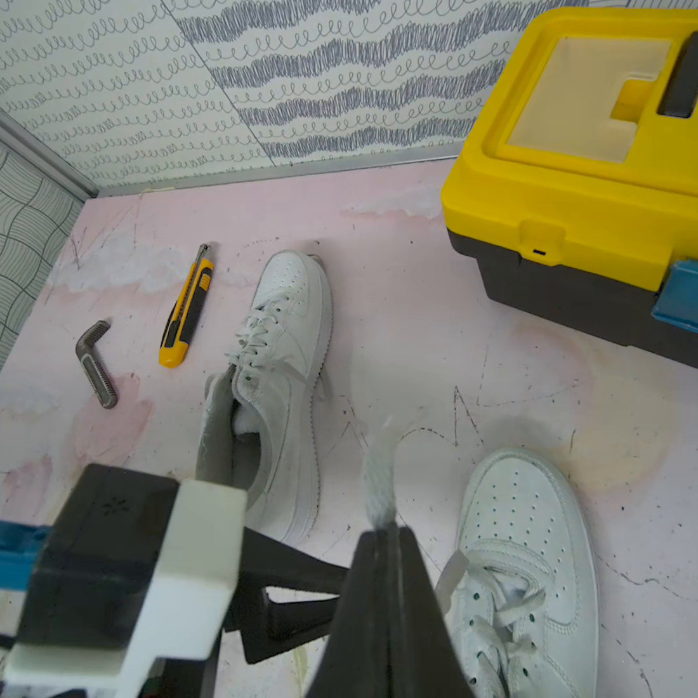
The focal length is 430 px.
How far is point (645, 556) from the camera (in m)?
0.30
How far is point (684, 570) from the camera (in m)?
0.29
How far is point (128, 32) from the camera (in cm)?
48.4
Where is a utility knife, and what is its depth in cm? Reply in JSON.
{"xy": [187, 305], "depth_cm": 52.5}
